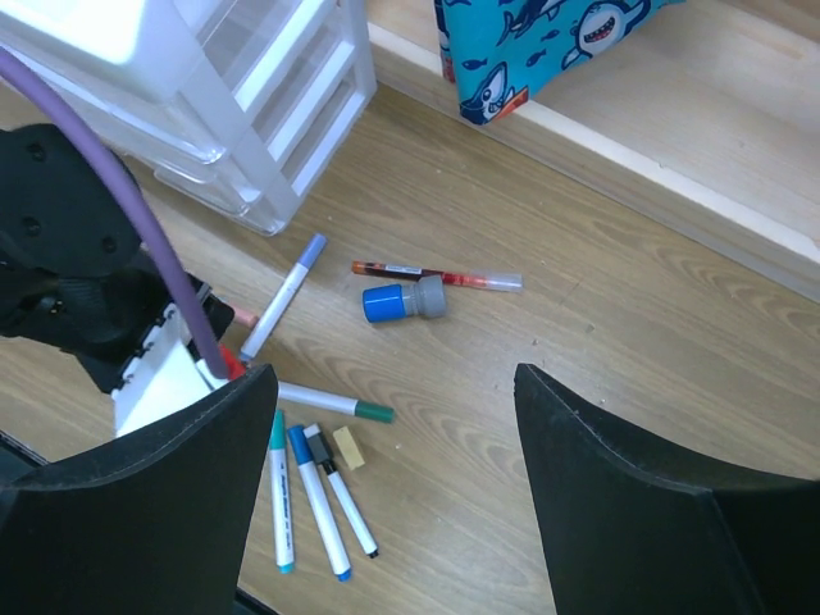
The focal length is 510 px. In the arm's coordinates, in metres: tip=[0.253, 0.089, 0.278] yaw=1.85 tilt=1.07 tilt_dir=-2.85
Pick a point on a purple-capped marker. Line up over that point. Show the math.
Purple-capped marker: at (269, 319)
Spot straight below the gripper: (415, 400)
Error right in the picture ≈ -0.120 m
Error up in the picture ≈ 0.067 m
Picture right, in the arm's axes = (cos(yaw), sin(yaw)) = (cos(1.85), sin(1.85)) = (-0.276, 0.961)
Picture up, in the arm's axes = (-sin(yaw), cos(yaw)) = (-0.961, -0.276)
Move = error right · picture right + error up · picture up = -0.120 · (-0.276, 0.961) + 0.067 · (-0.961, -0.276) = (-0.031, -0.134) m
Target = tip + move = (0.253, 0.089) + (-0.031, -0.134) = (0.222, -0.045) m
Length of the move = √((-0.031)² + (-0.134)²) = 0.138 m
Already lined up (within 0.02 m)? 0.138 ≥ 0.02, so no
